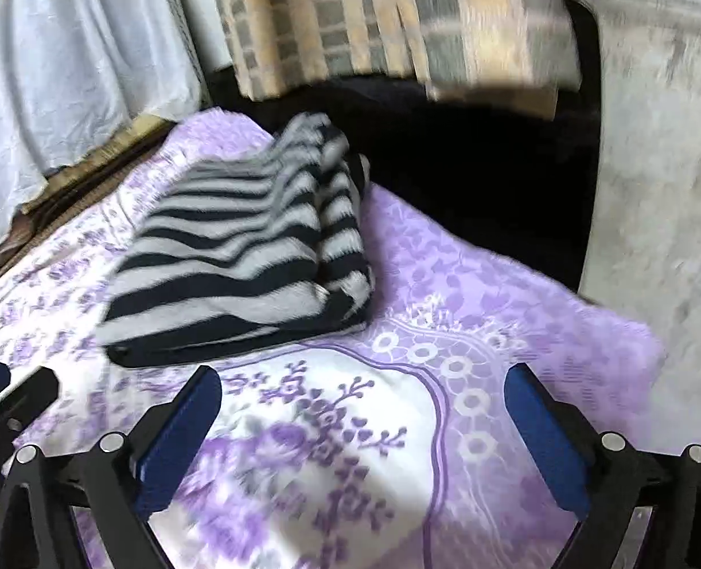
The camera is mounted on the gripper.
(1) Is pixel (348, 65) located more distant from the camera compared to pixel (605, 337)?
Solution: Yes
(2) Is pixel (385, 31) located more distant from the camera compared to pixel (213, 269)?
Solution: Yes
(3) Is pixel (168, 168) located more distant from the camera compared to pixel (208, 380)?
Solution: Yes
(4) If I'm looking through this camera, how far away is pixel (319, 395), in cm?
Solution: 16.3
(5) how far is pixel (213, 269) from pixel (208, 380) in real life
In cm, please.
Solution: 10.0
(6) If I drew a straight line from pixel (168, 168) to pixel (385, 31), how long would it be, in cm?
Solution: 39.8
